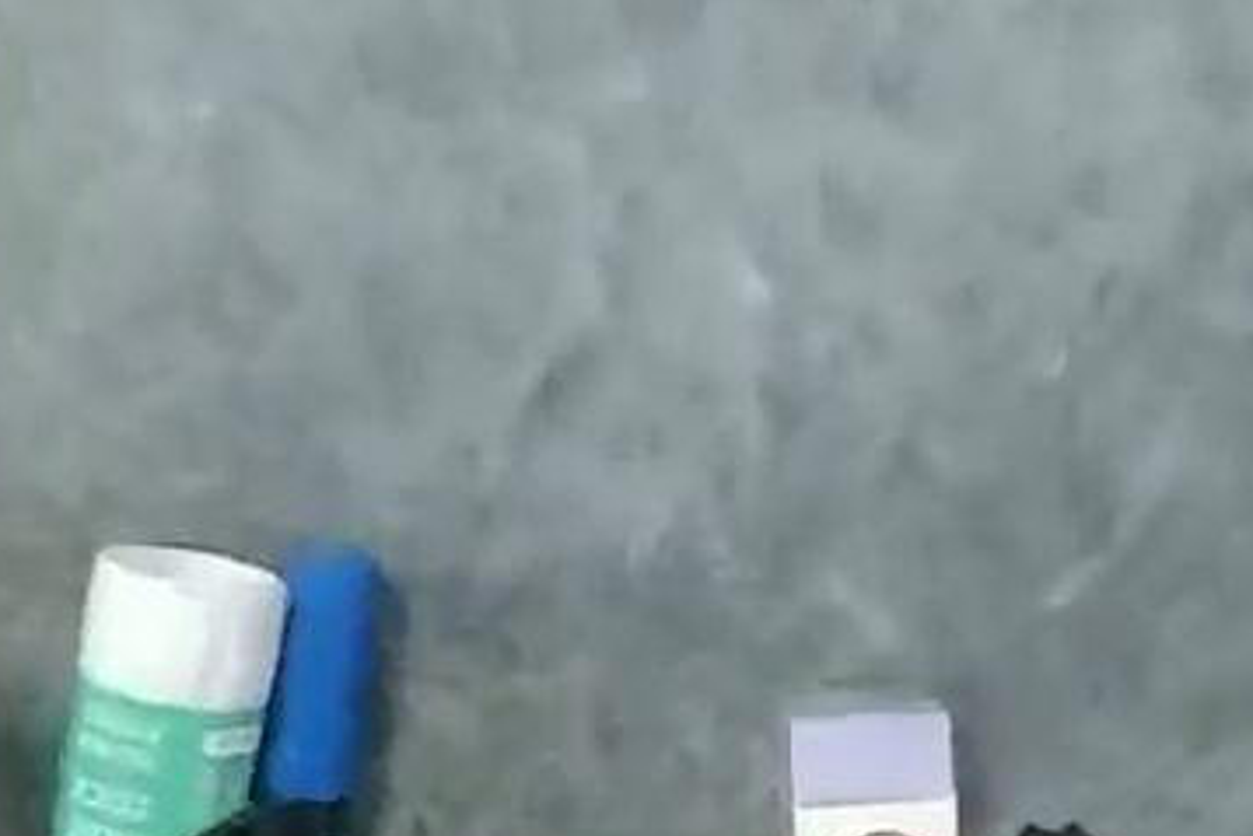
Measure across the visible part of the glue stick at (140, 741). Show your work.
True span ≈ 1.9 cm
Endpoints: (67, 730), (254, 759)
Span in the image = √((254 - 67)² + (759 - 730)²) = 189 px
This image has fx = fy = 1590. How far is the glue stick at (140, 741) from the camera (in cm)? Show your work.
Distance from the camera = focal length × true span / span in the image = 1590 × 1.9 / 189 = 16.0 cm
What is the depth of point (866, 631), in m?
0.162
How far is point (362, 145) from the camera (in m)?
0.160
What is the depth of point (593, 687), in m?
0.166
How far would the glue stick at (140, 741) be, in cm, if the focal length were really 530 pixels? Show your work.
Distance from the camera = focal length × true span / span in the image = 530 × 1.9 / 189 = 5.3 cm
